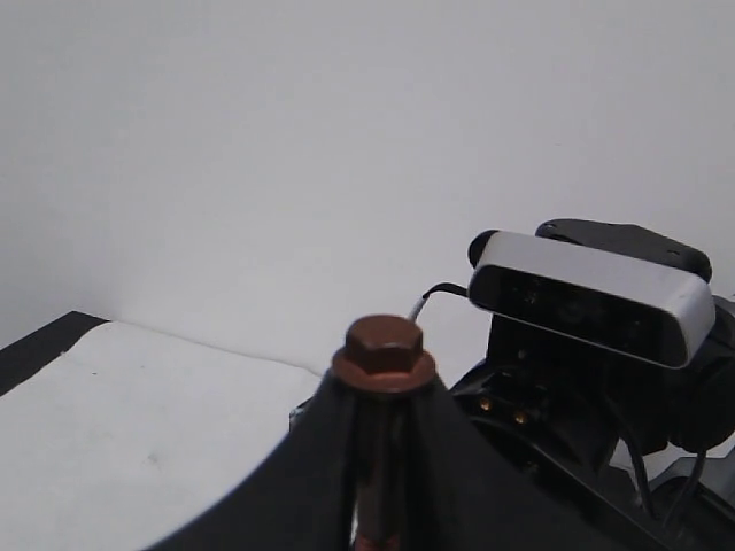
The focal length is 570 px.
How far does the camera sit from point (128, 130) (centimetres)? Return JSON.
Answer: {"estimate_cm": 62.8}
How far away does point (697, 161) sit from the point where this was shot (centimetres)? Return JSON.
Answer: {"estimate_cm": 52.3}
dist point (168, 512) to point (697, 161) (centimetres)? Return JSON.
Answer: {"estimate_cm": 56.7}
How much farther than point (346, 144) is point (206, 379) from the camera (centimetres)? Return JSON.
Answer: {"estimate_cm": 9.6}
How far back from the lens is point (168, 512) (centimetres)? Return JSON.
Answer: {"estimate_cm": 49.8}
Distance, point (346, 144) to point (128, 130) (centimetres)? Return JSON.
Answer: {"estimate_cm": 24.6}
